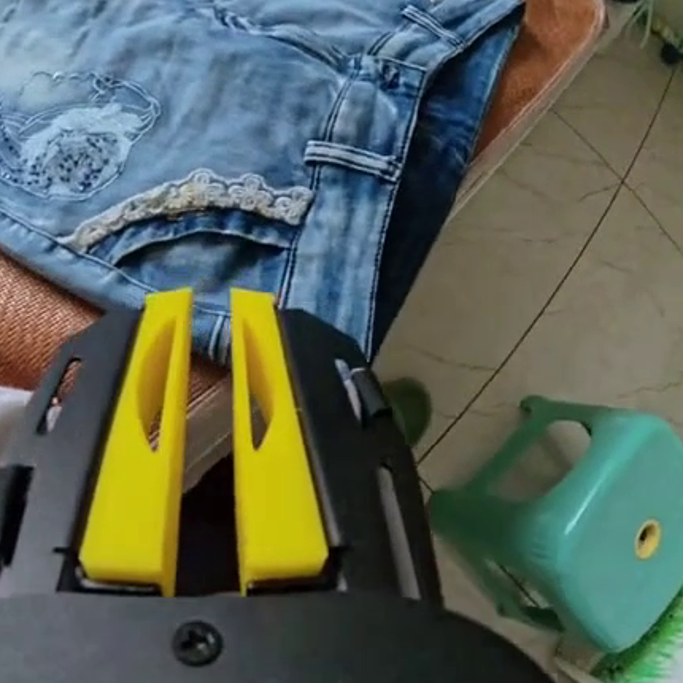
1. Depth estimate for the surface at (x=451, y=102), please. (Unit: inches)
Roughly 12.3 inches from the viewpoint.
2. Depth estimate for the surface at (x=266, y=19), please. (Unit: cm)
I'd say 29.2 centimetres.
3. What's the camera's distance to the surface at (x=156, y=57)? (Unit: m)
Around 0.272 metres.
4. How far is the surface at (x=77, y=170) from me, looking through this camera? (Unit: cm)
Looks like 24.3 centimetres.
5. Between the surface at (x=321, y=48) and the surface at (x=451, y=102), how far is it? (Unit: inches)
4.2 inches
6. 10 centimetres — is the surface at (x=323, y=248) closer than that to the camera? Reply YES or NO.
NO
